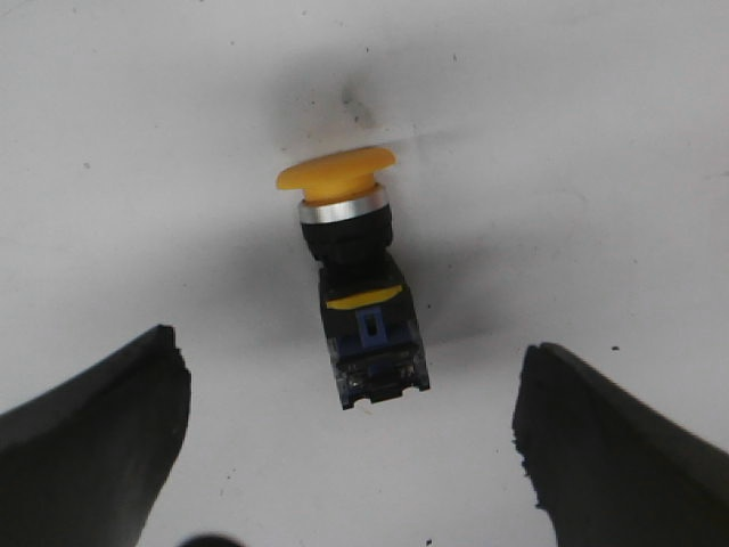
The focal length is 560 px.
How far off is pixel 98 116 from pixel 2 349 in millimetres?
88

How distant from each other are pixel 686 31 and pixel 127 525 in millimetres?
221

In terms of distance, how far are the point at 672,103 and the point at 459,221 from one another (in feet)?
0.284

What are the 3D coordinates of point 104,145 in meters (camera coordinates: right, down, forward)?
(-0.087, -0.034, 0.187)

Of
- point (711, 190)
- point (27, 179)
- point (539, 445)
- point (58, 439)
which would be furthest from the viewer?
point (711, 190)

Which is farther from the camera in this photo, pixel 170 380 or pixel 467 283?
pixel 467 283

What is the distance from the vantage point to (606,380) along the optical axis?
9.2 centimetres

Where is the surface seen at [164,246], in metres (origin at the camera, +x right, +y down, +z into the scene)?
(-0.070, -0.001, 0.194)

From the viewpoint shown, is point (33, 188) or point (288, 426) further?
point (288, 426)

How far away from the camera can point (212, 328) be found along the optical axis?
20.1 cm

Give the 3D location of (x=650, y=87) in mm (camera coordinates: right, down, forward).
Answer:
(101, -57, 200)

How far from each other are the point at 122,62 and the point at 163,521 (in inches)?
6.53

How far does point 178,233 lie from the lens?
0.194 metres

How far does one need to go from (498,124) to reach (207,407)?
146 mm

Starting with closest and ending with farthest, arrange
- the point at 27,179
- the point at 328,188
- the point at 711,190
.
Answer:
the point at 328,188, the point at 27,179, the point at 711,190

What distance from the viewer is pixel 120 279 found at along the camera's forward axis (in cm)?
19.5

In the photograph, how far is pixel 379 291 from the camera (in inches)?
6.50

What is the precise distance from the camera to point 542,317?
0.212 meters

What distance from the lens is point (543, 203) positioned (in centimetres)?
20.4

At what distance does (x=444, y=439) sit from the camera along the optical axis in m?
0.217

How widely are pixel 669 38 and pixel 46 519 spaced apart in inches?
8.72

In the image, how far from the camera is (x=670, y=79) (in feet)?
0.655

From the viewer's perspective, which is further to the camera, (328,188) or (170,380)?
(328,188)
